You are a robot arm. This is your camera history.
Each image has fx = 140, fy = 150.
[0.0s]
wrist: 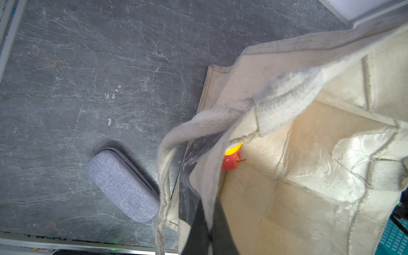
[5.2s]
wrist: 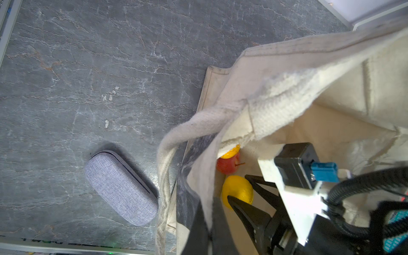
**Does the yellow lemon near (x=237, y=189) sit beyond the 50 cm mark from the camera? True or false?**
False

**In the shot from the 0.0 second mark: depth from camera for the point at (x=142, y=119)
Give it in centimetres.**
30.0

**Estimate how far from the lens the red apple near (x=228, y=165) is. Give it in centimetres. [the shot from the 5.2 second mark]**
30.7

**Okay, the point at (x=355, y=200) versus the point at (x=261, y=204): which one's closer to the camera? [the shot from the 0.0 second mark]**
point at (x=355, y=200)

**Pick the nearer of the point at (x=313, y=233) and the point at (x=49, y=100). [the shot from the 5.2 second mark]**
point at (x=313, y=233)

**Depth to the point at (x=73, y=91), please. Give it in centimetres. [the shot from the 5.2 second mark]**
26.0

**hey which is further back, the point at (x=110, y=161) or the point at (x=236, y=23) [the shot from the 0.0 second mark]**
point at (x=236, y=23)

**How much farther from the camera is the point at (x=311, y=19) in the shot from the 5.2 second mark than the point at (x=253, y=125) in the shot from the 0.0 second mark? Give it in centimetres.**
32.2

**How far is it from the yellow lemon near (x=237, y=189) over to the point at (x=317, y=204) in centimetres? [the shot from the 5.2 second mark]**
12.8

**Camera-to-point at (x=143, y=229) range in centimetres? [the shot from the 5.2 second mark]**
32.0

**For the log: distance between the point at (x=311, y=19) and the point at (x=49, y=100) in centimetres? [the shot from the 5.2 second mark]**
63.1

